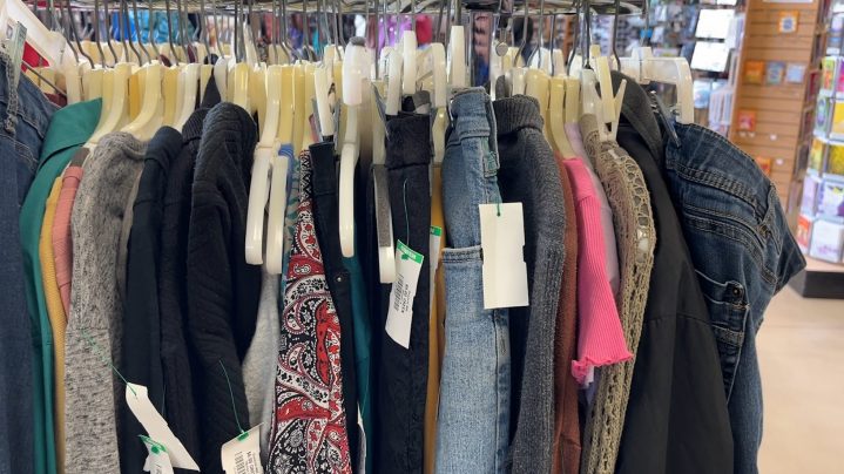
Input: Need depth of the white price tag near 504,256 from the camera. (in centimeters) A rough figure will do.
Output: 84 cm
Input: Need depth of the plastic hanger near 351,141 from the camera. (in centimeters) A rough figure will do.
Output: 90 cm
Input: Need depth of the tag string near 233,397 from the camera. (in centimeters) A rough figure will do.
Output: 84 cm
